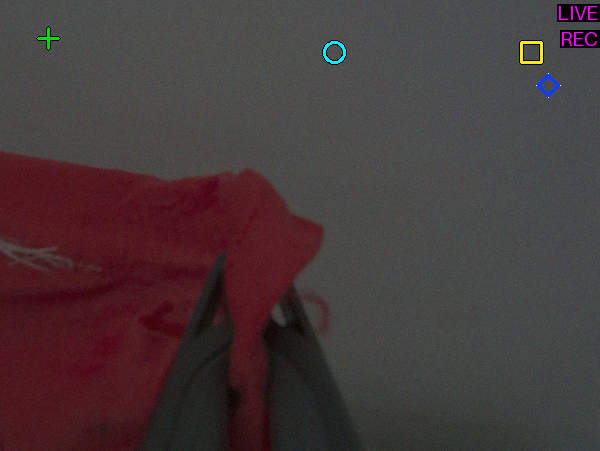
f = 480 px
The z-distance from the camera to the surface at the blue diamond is 40.5 centimetres.
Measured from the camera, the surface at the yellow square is 39.5 centimetres away.
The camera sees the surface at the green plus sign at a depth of 40.5 centimetres.
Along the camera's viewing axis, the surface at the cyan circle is 40.2 centimetres out.
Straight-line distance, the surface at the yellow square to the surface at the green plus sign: 40.8 centimetres.
